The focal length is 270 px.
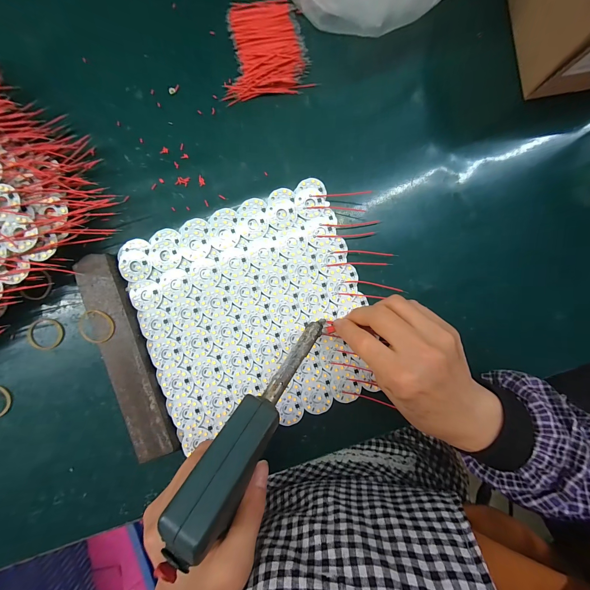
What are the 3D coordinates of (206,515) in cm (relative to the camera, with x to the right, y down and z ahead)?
(-4.5, 11.4, 13.7)

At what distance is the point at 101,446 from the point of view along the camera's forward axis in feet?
0.866

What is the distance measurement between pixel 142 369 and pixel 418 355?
0.799 ft

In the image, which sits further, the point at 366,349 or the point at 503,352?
the point at 503,352

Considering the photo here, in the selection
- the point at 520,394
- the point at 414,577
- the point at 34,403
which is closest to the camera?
the point at 414,577

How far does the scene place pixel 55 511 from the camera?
25.8 cm

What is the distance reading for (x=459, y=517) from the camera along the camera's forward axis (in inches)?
7.82

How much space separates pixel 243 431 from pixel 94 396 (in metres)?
0.193

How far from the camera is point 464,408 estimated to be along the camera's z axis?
201mm

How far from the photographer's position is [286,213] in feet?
0.887

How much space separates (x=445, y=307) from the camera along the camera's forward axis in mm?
274

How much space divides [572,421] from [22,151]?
533 millimetres

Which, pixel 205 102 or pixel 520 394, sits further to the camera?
pixel 205 102

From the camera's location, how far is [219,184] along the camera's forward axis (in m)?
0.274

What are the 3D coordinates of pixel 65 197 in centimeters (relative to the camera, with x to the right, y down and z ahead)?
(-21.3, -9.0, 24.7)

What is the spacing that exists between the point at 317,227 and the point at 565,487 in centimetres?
29.1

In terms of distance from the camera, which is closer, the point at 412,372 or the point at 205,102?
the point at 412,372

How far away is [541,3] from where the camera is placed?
9.47 inches

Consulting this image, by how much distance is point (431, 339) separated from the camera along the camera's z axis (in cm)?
19.2

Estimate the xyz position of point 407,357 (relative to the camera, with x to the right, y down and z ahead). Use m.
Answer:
(0.080, 0.045, 0.189)

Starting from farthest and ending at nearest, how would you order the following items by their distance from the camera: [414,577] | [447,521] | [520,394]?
1. [520,394]
2. [447,521]
3. [414,577]

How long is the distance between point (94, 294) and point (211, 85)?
240mm

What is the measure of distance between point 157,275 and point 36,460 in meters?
0.214
